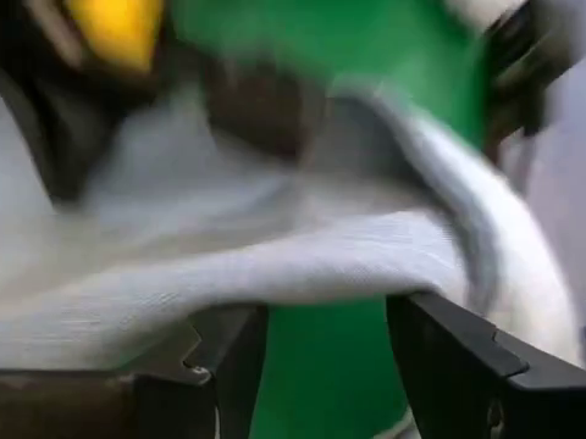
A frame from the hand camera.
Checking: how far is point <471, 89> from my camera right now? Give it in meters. 0.260m
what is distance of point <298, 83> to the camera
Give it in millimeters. 119mm
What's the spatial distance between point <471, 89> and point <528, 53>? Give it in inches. 1.4in
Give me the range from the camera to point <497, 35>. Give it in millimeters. 260mm
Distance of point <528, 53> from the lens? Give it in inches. 9.1in
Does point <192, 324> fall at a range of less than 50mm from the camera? no
